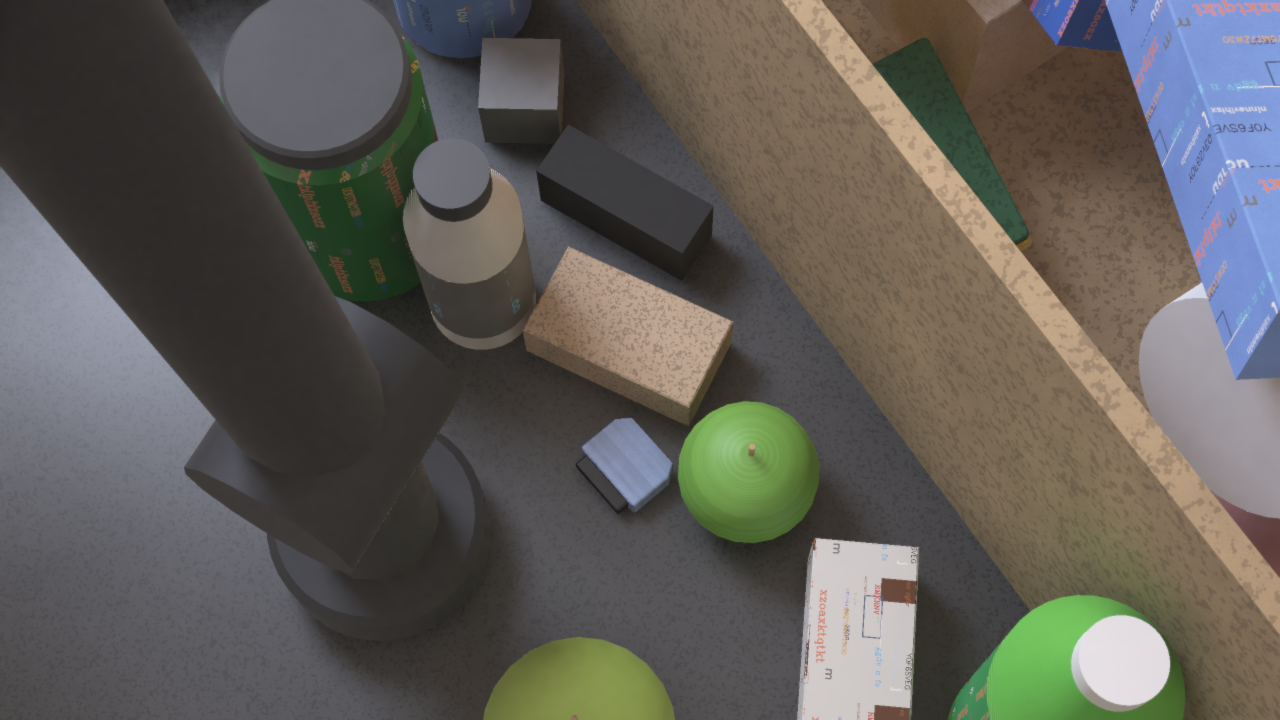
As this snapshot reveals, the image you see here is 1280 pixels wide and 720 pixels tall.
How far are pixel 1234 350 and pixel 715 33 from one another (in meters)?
0.247

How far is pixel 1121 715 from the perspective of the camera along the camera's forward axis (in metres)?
0.659

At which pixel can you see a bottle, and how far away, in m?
[1077, 668], 0.646 m

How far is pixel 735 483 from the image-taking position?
31.47 inches

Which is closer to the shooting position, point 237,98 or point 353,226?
point 237,98

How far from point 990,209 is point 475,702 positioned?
308 mm

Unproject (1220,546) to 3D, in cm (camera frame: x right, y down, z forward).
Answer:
(18.5, 5.9, 61.8)

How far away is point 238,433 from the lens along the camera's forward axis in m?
0.628

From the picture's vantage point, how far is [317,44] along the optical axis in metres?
0.756

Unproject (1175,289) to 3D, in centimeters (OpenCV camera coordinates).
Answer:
(24.2, -3.2, 87.8)

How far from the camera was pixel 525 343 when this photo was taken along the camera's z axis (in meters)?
0.866

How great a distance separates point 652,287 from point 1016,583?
203 mm

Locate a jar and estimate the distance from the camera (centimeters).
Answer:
(334,132), 74.4 centimeters

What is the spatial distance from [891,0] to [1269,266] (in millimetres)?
323

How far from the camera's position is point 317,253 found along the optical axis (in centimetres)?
83.0

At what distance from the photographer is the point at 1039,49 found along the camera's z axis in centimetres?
89.5

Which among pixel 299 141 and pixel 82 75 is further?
pixel 299 141

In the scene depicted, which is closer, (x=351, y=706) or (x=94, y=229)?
(x=94, y=229)

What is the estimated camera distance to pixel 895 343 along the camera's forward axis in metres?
0.791
